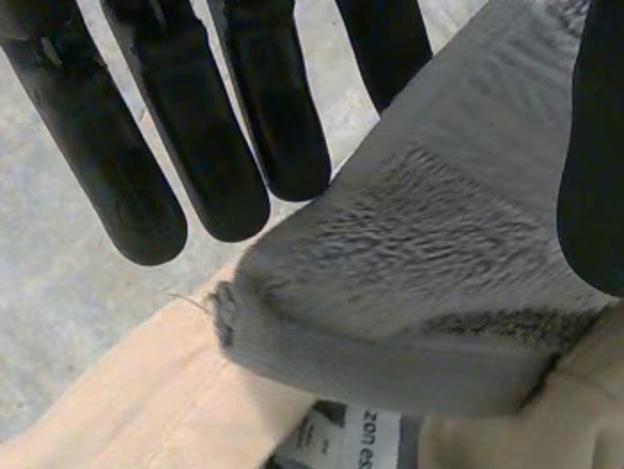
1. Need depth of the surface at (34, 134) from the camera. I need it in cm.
57.2 cm
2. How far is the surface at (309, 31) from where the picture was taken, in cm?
61.4 cm
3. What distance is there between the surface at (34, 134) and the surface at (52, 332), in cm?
16.2 cm
